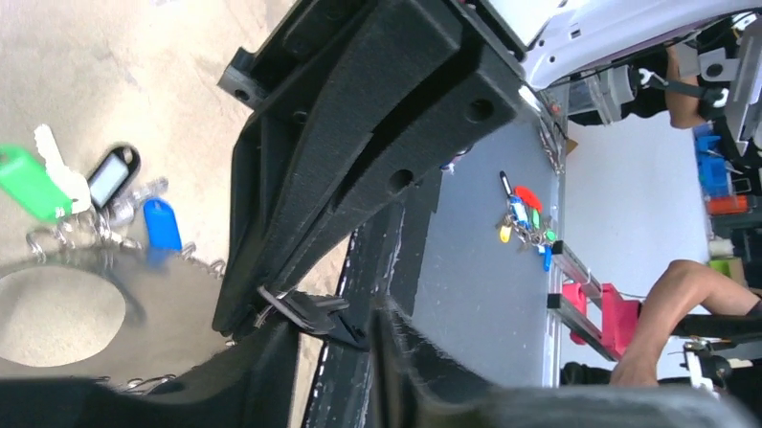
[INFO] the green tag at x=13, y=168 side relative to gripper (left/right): left
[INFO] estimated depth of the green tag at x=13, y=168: 0.23 m
